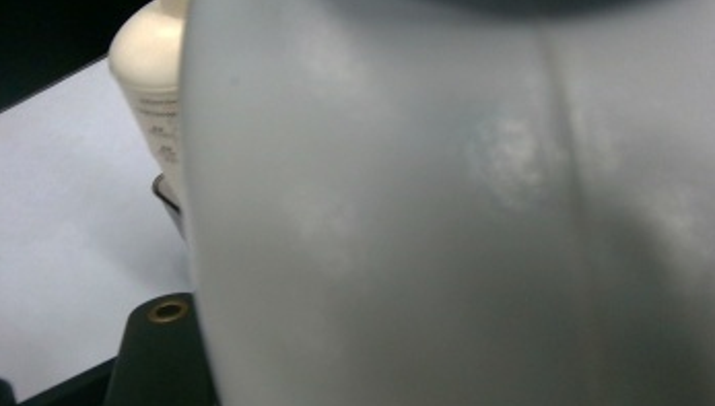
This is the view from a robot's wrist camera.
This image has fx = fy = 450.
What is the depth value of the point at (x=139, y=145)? That's 40.7 centimeters.
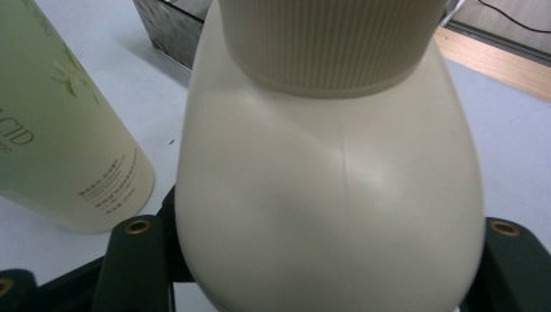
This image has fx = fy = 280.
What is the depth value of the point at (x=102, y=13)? That's 36.0 centimeters.
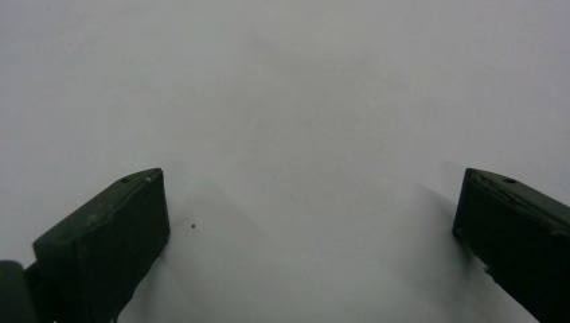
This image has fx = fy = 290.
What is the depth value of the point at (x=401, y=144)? That's 11.0 centimeters.
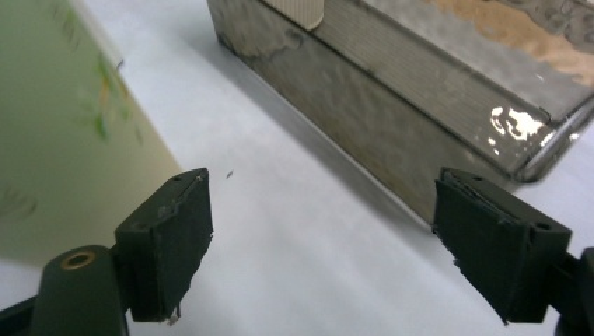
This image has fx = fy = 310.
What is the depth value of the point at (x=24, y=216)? That's 8.5 centimeters.
